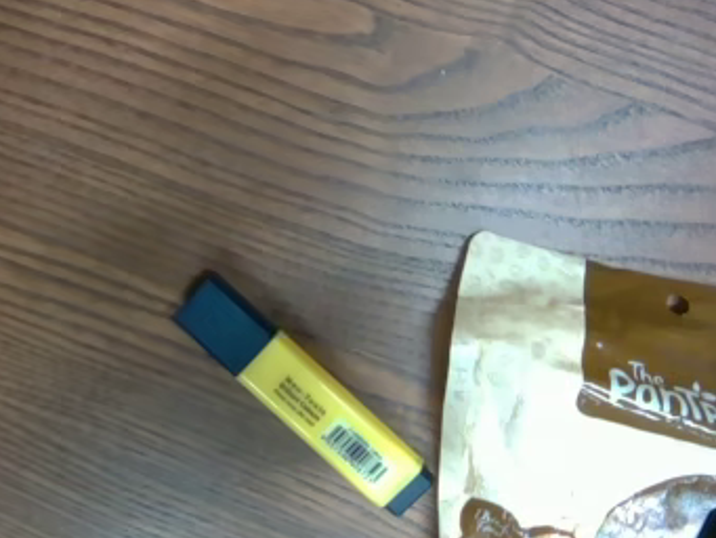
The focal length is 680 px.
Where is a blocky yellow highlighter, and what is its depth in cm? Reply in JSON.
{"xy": [232, 330], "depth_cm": 25.1}
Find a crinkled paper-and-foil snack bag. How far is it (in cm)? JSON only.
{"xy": [662, 400], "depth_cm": 22.4}
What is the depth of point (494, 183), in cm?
25.2
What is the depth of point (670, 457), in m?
0.225
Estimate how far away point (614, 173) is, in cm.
24.8
